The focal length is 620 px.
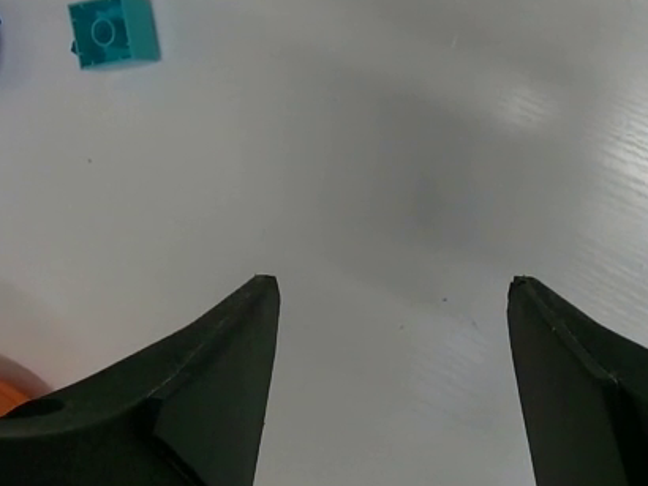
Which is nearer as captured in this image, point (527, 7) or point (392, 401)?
point (527, 7)

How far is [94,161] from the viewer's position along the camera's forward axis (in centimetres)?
34.9

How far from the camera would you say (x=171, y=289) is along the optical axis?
349 mm

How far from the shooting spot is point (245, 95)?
1.011 ft

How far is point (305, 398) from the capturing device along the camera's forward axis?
1.099ft

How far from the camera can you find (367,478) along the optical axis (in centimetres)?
33.3

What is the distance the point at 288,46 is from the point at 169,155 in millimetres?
86

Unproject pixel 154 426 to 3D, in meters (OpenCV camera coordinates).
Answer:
(-0.020, 0.022, 0.078)

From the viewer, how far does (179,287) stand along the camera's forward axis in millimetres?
348

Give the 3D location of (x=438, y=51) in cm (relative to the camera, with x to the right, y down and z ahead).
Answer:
(5.1, -8.6, 26.9)

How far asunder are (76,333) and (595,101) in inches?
12.11

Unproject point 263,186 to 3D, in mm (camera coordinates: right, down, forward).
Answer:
(-30, -28, 316)

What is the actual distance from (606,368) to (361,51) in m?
0.225

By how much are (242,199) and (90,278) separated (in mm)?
108

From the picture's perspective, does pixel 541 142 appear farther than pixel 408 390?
No

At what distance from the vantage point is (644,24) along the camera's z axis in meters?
0.236

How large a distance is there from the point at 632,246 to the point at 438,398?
0.119 meters

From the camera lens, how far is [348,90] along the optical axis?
0.947 feet

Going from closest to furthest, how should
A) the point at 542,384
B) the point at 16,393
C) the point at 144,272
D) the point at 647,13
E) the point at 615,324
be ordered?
the point at 542,384
the point at 647,13
the point at 615,324
the point at 144,272
the point at 16,393

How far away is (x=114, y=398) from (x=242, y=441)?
43 mm

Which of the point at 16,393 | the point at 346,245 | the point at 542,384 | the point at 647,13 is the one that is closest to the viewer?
the point at 542,384

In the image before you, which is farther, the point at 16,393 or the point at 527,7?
the point at 16,393

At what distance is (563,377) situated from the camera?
0.099 metres
